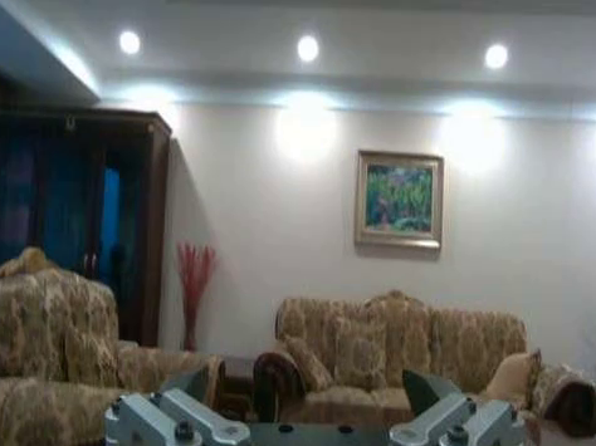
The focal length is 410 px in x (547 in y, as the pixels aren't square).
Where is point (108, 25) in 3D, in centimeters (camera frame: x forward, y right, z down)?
(329.6, -153.7, -120.3)

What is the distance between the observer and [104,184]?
3.487 metres

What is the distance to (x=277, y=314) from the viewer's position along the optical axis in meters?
3.510

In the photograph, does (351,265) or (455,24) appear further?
(351,265)

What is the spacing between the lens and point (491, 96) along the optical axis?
3.835 metres

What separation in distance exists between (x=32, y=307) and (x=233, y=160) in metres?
2.401

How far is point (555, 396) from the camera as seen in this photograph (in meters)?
2.661

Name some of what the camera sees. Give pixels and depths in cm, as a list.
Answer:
- framed painting [399, 197]: 378.0 cm

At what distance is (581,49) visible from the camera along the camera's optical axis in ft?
10.669

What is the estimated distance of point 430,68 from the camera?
3.644 metres

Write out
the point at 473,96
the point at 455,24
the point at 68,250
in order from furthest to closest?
the point at 473,96 → the point at 68,250 → the point at 455,24

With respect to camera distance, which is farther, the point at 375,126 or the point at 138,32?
the point at 375,126

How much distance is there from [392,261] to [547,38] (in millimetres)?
1760

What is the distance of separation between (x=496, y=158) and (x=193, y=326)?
2965 mm

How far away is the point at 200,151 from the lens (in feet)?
12.744

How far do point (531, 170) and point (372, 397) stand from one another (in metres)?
2.239

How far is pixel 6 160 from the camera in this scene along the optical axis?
3.506m

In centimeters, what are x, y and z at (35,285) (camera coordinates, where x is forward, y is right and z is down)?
(171.8, -113.6, 20.3)
